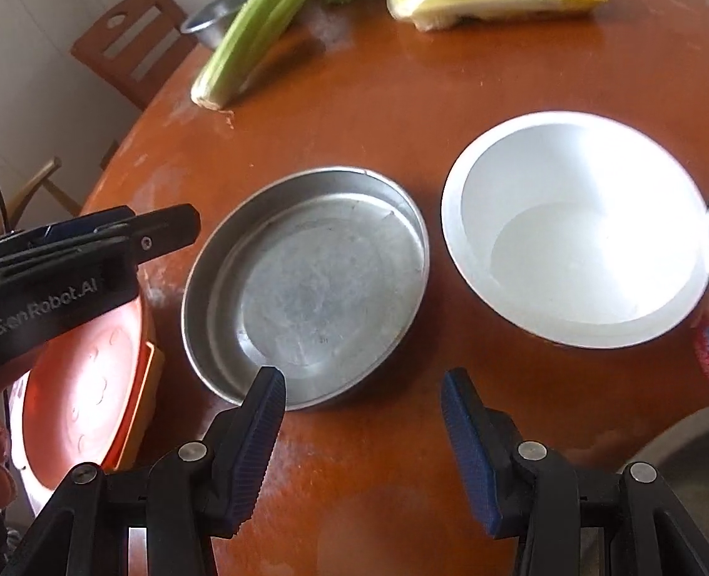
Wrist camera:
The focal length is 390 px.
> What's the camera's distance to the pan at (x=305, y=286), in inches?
approx. 8.2 inches
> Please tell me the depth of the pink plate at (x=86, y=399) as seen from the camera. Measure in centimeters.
approx. 21.4 centimeters
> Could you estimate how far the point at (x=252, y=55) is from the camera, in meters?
approx. 0.327 meters
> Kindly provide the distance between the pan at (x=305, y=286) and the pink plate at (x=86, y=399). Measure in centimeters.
approx. 17.9 centimeters
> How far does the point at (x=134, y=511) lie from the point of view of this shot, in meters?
approx. 0.063 meters
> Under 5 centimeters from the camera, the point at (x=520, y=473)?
no
